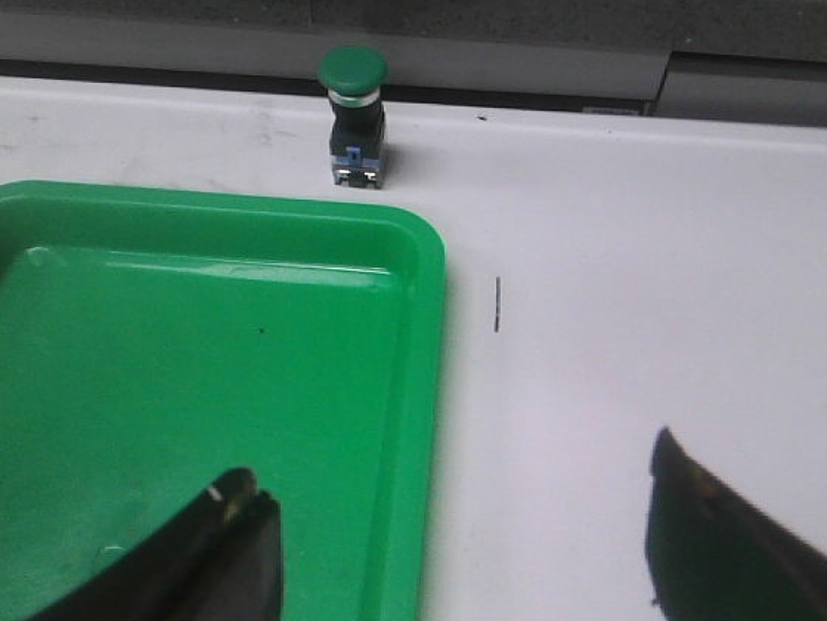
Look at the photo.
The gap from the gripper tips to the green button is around 32.8 cm.
